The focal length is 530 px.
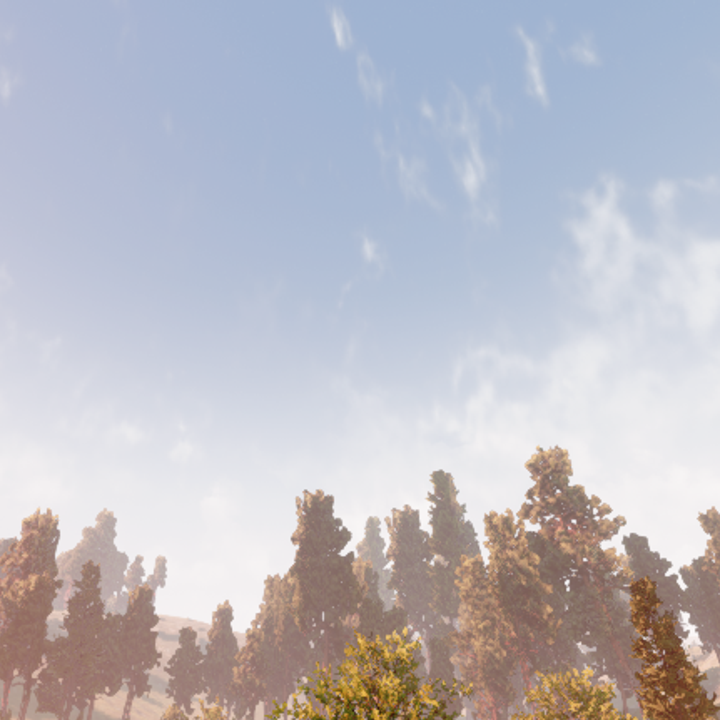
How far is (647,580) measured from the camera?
61.7m

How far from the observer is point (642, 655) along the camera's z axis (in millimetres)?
57481

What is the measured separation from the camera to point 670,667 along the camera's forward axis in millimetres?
57991

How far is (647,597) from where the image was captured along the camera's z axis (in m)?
61.3

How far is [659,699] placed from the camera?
186 ft

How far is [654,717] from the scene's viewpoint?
5384 cm

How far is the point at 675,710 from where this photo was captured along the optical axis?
56.0 metres

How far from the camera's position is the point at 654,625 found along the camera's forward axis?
58351 mm
